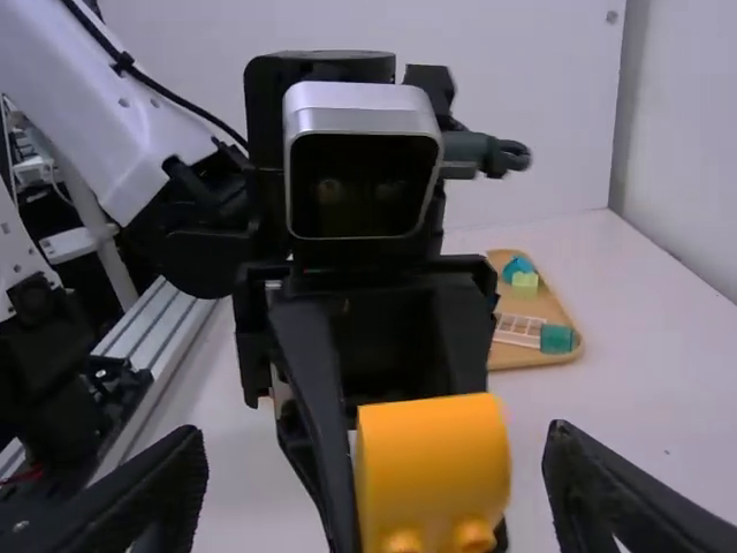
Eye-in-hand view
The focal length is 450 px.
Q1. the move, not forward, that aims the claw at the orange-yellow plastic block build seen at (x=431, y=460)?
A1. You'd go 1.2cm right and 0.0cm down.

Q2. Tell me the distance between the camera and the orange-yellow plastic block build seen at (x=431, y=460).
A2. Approximately 9.2cm.

